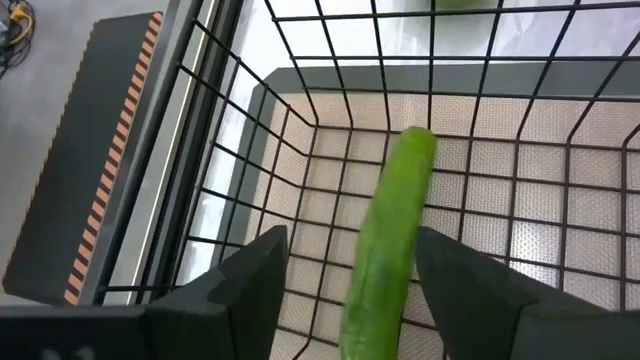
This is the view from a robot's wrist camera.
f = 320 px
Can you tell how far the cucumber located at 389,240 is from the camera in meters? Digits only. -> 0.18
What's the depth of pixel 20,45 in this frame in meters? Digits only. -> 1.95
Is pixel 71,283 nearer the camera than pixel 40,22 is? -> Yes
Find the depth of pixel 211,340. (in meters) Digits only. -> 0.05
